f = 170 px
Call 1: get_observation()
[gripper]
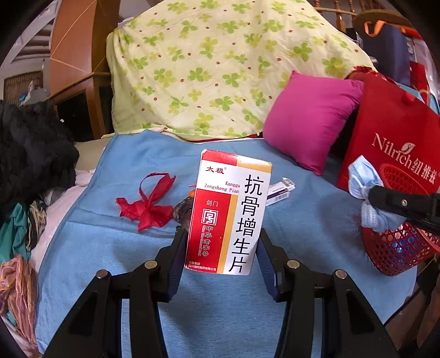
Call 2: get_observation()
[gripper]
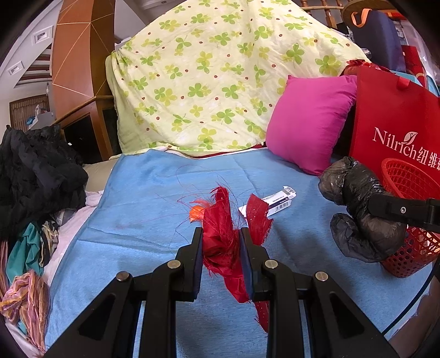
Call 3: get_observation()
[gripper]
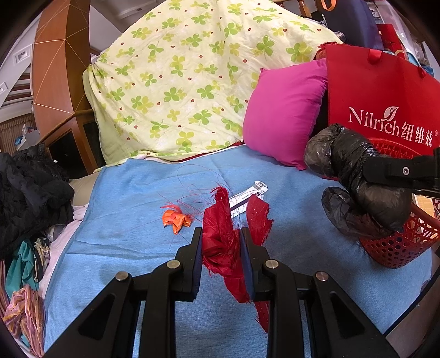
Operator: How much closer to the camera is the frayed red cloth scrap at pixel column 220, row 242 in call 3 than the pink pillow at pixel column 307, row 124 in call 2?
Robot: 329 mm.
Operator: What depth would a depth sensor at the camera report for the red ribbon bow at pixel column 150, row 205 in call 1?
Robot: 325 mm.
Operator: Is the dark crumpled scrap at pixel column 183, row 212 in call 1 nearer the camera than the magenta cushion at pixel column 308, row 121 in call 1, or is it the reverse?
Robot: The dark crumpled scrap.
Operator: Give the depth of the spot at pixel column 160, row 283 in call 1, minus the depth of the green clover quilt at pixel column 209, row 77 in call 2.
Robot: -767 mm.
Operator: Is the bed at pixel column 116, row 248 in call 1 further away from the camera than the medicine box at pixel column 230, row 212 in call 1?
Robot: Yes.
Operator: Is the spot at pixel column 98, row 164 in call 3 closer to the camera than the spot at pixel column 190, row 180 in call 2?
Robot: No.
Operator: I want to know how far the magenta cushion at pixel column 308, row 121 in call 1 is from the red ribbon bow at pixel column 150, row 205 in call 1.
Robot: 499 mm.
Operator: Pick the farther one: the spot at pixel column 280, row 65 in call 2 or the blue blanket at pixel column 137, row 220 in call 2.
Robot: The spot at pixel column 280, row 65 in call 2.
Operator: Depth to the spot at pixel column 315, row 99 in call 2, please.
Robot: 409 mm.
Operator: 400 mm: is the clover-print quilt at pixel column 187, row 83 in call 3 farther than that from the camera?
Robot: Yes.
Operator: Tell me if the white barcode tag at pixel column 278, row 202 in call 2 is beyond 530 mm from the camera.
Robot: No.
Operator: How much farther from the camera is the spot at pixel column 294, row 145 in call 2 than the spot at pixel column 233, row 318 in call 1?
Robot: 324 mm.
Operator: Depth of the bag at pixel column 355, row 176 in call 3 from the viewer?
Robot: 97 mm.
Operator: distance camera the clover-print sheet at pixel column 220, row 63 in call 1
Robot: 780 mm.
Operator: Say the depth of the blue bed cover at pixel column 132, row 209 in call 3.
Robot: 446 mm.
